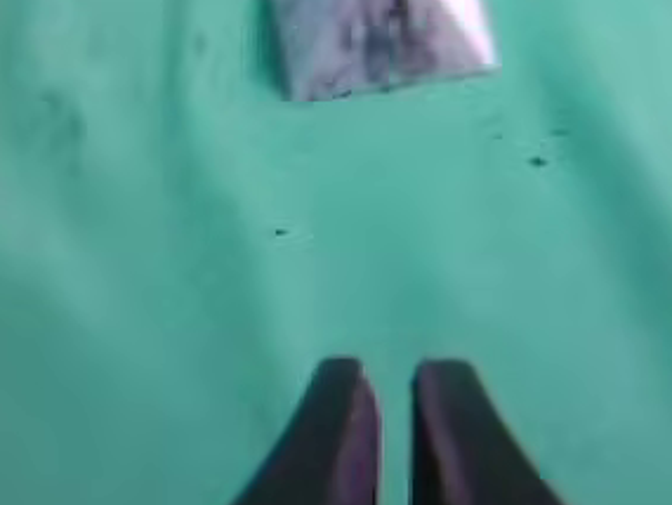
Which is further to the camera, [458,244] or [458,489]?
[458,244]

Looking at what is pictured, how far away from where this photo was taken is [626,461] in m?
0.33

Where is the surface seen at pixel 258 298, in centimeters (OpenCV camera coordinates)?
(-2.2, 1.3, 33.1)

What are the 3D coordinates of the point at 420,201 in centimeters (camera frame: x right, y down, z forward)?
(2.5, -1.5, 33.8)

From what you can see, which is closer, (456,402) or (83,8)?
(456,402)

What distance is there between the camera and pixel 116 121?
34.1 cm

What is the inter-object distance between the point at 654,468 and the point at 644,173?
3.28 inches

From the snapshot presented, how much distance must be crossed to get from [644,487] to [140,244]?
0.507 ft

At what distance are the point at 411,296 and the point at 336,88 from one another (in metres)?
0.07

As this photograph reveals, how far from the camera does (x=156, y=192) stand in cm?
33.7

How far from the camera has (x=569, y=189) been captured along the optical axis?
13.34 inches

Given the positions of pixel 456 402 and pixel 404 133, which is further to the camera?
pixel 404 133

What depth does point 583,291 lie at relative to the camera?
1.093 feet

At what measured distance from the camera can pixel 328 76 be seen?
0.34 metres

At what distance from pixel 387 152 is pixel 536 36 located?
2.35 inches

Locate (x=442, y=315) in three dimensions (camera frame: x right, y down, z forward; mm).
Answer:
(30, 18, 331)

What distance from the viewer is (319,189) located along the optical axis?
0.34 m

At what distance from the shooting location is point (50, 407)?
32.0 cm

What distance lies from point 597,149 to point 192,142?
0.12m

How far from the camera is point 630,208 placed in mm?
338

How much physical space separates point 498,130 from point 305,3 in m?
0.07
